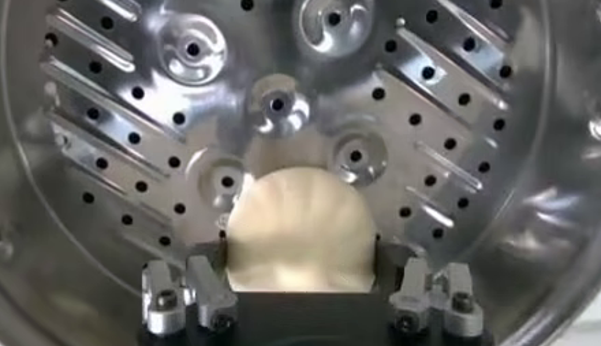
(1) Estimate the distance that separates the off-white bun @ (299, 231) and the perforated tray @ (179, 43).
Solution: 11.1 centimetres
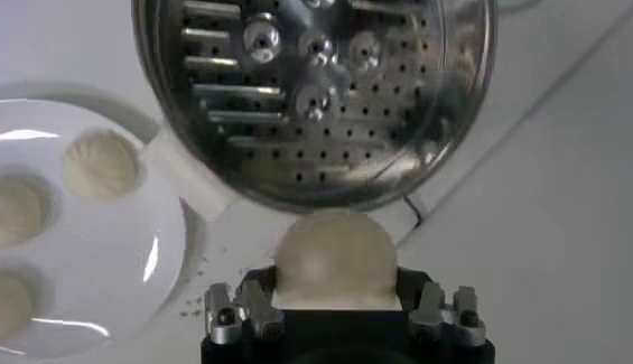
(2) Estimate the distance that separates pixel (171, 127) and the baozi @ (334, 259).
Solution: 19.8 centimetres
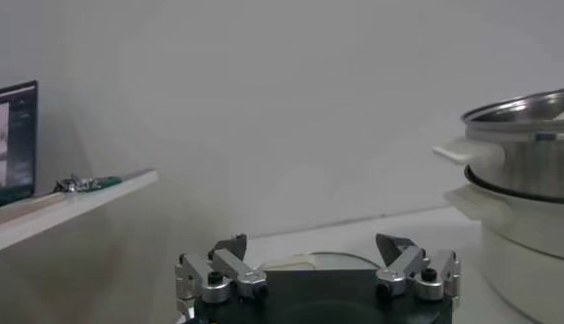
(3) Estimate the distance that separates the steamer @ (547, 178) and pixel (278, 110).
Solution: 50.7 centimetres
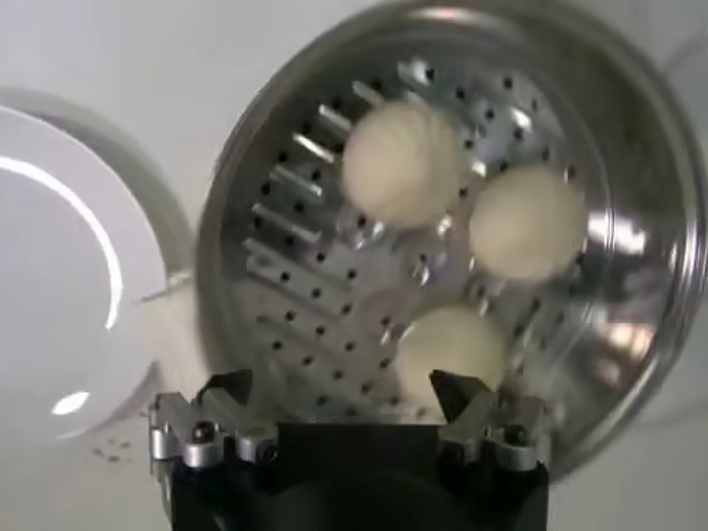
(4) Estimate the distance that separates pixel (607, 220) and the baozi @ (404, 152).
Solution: 18.2 centimetres
